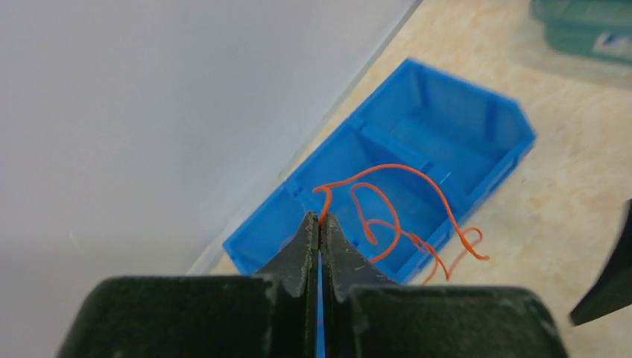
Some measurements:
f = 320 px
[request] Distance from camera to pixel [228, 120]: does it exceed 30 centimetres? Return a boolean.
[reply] true
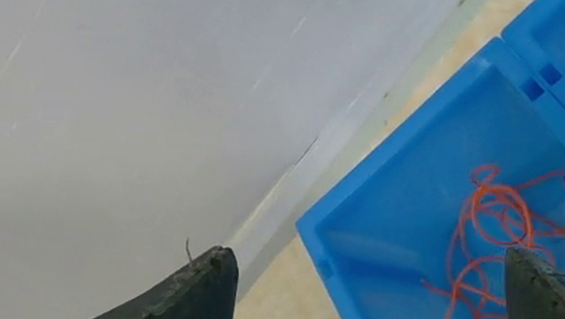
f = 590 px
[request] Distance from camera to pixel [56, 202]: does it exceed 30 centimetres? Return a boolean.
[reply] true
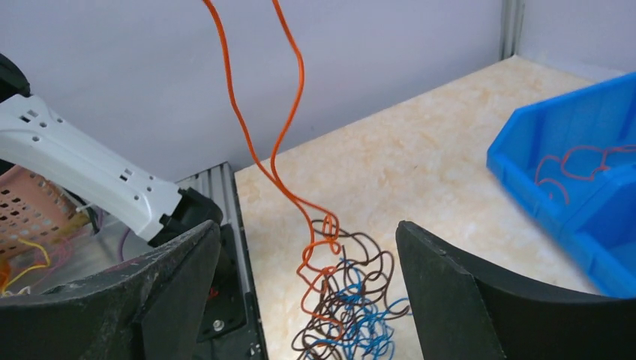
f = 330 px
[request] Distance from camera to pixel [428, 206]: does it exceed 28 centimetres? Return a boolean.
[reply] true
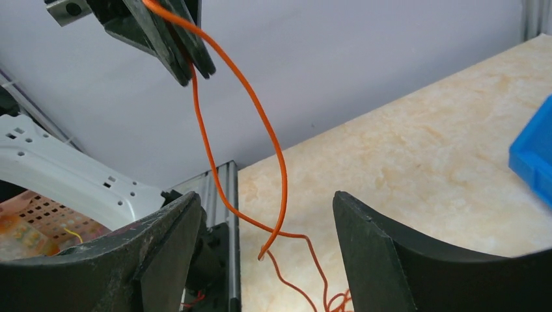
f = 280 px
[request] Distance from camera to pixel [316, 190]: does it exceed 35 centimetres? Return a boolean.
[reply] true
